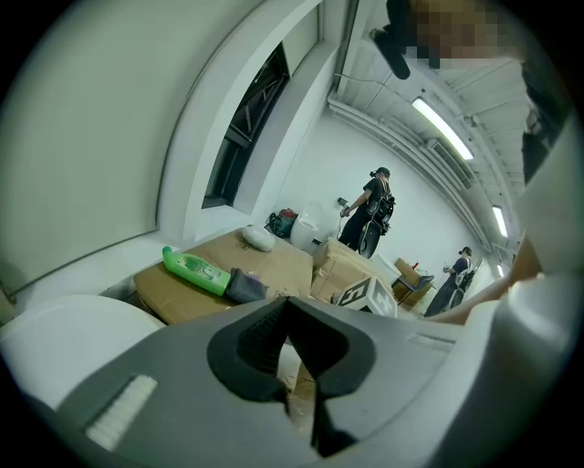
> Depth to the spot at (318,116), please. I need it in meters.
1.951
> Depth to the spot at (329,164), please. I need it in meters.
2.451
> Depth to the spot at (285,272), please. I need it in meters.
0.613
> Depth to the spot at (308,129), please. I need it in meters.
1.790
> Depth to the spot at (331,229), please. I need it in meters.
2.805
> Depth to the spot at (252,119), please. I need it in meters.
1.055
